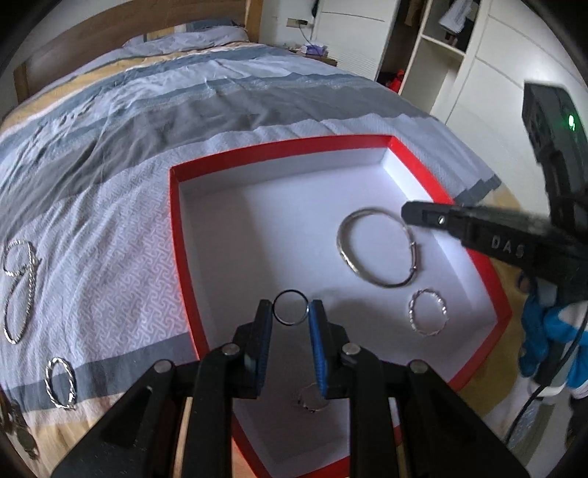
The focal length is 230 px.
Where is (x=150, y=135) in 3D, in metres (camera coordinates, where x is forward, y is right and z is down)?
(0.217, -0.176, -0.140)

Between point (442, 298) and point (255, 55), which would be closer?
point (442, 298)

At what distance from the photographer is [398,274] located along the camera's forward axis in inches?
6.19

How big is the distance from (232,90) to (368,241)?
0.34 metres

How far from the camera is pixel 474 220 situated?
88mm

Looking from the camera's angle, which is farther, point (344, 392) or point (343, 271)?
point (343, 271)

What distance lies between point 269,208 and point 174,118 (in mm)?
218

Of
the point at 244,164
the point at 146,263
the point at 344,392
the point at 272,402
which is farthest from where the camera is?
the point at 244,164

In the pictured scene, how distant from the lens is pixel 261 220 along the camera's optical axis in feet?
0.54

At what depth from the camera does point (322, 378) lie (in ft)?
0.22

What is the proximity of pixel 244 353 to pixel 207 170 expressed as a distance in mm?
129

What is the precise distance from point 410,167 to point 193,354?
0.23 m

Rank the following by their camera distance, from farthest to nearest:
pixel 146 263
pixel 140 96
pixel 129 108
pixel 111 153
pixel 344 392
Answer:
1. pixel 140 96
2. pixel 129 108
3. pixel 111 153
4. pixel 146 263
5. pixel 344 392

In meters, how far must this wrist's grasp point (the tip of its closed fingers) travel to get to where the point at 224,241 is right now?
0.06

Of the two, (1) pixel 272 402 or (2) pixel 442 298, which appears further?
(2) pixel 442 298

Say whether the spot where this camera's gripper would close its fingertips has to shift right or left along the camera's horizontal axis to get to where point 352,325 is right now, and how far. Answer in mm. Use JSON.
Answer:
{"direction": "right", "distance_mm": 39}

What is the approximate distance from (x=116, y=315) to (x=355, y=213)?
0.19 m

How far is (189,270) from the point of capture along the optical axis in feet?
0.38

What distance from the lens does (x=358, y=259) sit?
0.16 m

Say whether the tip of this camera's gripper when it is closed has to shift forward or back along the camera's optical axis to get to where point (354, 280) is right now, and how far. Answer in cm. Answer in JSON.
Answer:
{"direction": "forward", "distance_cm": 1.9}

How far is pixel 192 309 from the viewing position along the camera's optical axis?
98mm

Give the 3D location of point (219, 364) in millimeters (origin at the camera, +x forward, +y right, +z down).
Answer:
(67, -24, 39)

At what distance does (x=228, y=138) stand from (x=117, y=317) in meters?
0.20

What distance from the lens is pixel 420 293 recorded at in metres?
0.15

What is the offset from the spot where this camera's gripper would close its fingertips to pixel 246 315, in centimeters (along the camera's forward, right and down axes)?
(-0.4, -2.6, 0.5)

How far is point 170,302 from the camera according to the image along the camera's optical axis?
0.12 meters

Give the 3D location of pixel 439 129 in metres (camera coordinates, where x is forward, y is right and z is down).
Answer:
(0.332, 0.294, -0.234)
